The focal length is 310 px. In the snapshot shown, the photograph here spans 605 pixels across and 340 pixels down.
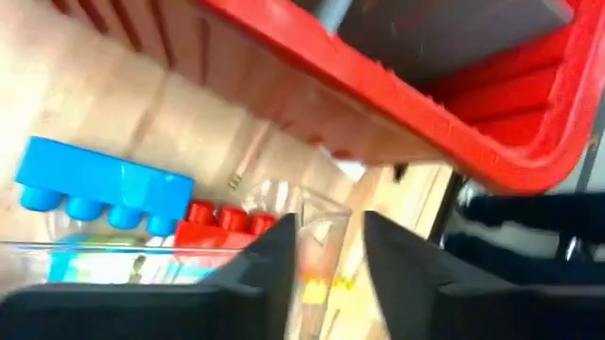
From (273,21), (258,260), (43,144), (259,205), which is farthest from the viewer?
(259,205)

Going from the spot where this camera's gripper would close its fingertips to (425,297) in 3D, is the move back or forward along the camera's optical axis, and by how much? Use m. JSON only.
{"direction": "back", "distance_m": 0.044}

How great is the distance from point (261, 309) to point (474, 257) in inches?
45.96

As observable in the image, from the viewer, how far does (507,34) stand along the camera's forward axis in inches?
9.17

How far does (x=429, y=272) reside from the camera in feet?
0.208

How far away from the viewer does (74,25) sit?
273 mm

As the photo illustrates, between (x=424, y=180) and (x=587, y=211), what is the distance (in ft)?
2.335

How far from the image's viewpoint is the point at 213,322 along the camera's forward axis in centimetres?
3.5

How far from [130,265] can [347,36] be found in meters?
0.313

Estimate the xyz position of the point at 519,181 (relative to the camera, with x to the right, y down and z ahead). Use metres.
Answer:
(0.117, 0.005, 0.165)

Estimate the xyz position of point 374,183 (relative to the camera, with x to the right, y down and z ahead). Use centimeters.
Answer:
(8.4, 1.3, 36.8)

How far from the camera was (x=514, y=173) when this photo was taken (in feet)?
0.537

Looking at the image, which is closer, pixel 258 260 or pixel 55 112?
pixel 258 260

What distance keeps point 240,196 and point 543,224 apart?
1001 millimetres

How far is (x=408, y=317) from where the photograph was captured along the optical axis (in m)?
0.073

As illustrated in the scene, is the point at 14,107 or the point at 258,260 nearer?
the point at 258,260

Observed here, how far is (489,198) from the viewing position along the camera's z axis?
1160 mm

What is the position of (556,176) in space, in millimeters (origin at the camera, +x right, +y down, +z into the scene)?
(143, 2, 172)

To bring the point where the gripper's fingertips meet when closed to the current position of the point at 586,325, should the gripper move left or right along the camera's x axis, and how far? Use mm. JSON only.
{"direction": "right", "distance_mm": 23}

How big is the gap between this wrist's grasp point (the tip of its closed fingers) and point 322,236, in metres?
0.245

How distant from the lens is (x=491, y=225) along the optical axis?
117.0 centimetres

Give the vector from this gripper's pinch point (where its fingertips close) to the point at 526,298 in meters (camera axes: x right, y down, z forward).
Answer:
(0.019, -0.002, -0.070)

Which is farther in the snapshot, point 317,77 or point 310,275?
point 310,275

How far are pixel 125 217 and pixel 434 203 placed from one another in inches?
13.73

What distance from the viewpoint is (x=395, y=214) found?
1.238 feet

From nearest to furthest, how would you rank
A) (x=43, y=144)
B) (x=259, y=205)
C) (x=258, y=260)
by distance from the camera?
(x=258, y=260) < (x=43, y=144) < (x=259, y=205)

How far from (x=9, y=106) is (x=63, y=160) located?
3.05 inches
